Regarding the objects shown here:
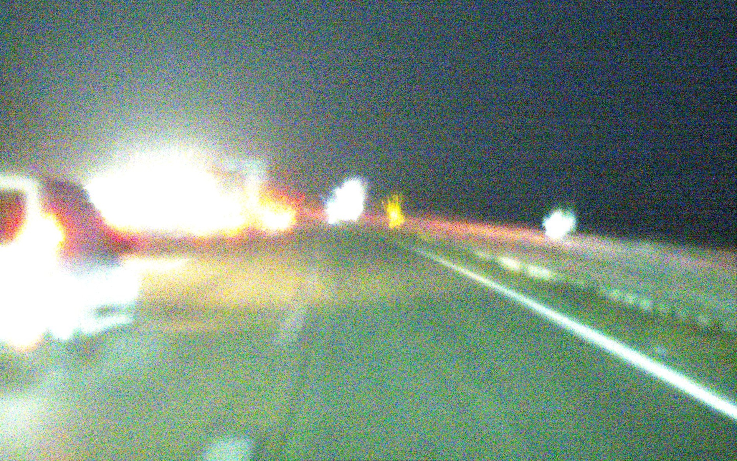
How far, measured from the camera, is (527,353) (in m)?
14.0

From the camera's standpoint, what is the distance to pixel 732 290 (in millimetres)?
13541

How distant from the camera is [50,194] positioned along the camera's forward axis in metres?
11.0

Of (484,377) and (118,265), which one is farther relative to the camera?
(118,265)

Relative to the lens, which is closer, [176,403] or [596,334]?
[176,403]

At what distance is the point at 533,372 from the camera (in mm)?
12193

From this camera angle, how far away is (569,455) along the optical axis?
808 cm

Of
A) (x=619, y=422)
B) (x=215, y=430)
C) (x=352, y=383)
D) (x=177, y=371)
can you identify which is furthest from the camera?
(x=177, y=371)

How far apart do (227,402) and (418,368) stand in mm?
2869

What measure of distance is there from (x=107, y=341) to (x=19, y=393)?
3166 millimetres

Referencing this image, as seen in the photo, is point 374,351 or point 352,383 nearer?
point 352,383

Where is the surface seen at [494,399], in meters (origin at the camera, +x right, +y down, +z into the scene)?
(1.01, 1.36, 10.36)

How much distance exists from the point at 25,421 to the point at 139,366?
298 cm

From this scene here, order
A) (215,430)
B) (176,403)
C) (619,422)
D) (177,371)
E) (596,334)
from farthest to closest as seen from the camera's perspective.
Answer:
(596,334) > (177,371) > (176,403) > (619,422) > (215,430)

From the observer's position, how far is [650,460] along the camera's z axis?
313 inches

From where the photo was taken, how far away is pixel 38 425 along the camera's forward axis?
9130 mm

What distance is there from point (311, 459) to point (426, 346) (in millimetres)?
6560

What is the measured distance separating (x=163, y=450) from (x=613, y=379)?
5.13m

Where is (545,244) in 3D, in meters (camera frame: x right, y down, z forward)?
(3.35, 0.34, 24.54)

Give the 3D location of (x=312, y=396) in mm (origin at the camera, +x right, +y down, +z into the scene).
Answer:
(-421, 1337, 10361)

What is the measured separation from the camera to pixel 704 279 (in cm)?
1485

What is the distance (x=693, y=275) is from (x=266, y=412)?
7175 mm

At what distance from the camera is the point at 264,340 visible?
14752mm
